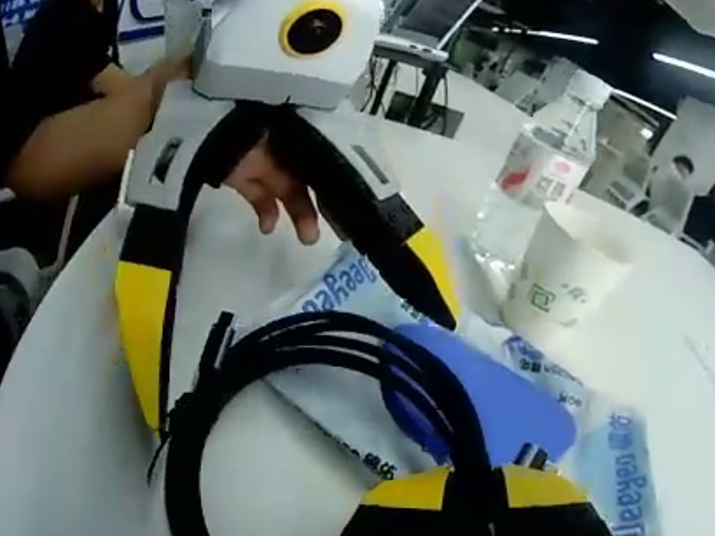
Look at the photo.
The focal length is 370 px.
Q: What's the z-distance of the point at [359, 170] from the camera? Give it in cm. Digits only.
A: 17.4
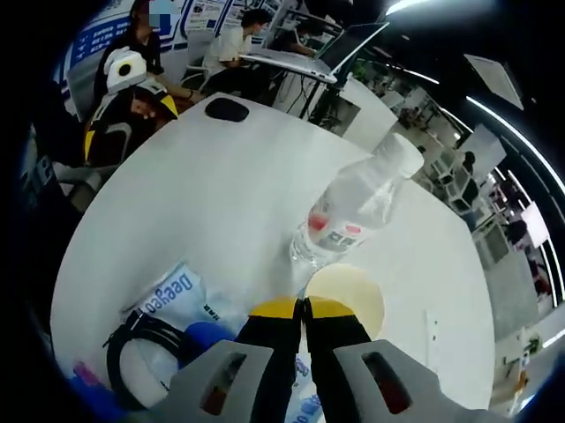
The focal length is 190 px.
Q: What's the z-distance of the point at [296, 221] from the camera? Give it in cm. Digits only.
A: 26.6
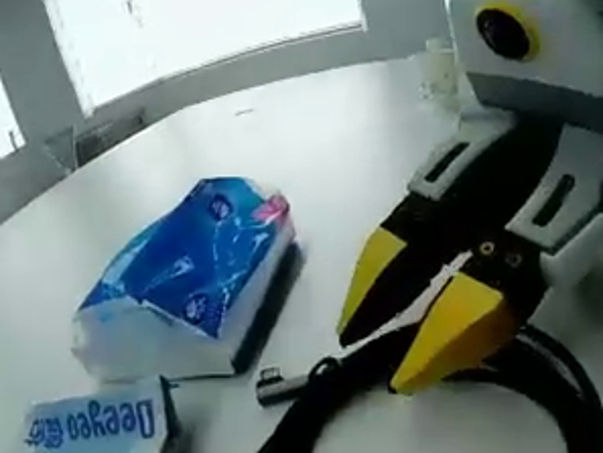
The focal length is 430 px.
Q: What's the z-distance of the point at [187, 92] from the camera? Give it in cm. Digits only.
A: 227.2
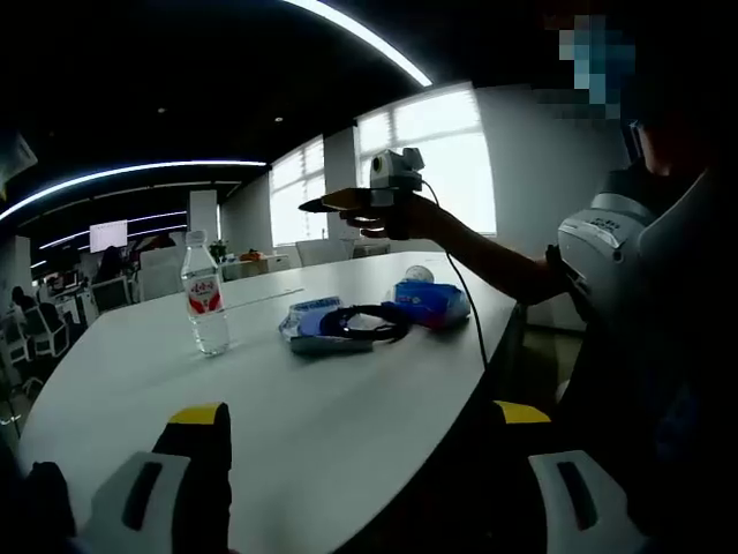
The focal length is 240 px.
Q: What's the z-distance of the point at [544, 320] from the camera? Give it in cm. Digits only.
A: 199.2
